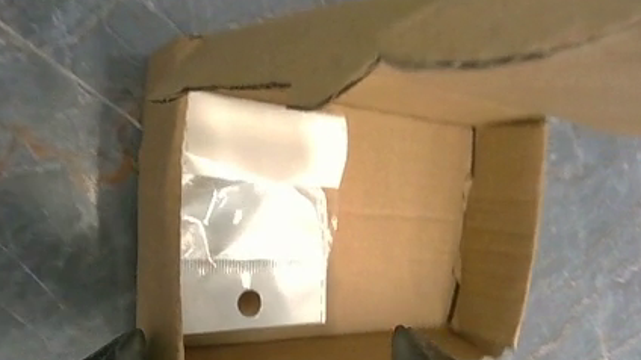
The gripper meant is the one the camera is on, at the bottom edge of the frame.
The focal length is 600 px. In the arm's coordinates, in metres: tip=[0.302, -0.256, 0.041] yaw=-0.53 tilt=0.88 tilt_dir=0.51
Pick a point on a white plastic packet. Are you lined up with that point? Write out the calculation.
White plastic packet: at (254, 230)
Spot straight below the gripper: (227, 329)
Offset right in the picture ≈ 0.009 m
Offset up in the picture ≈ 0.027 m
Picture right, in the arm's axes = (cos(yaw), sin(yaw)) = (cos(-0.53), sin(-0.53)) = (0.863, -0.506)
Picture up, in the arm's axes = (-sin(yaw), cos(yaw)) = (0.506, 0.863)
Move = offset right * picture right + offset up * picture up = 0.009 * (0.863, -0.506) + 0.027 * (0.506, 0.863) = (0.021, 0.019) m
Target = tip + move = (0.302, -0.256) + (0.021, 0.019) = (0.323, -0.237) m
Length of the move = sqrt(0.021^2 + 0.019^2) = 0.028 m
Lined up (within 0.02 m)? 0.028 >= 0.02, so no
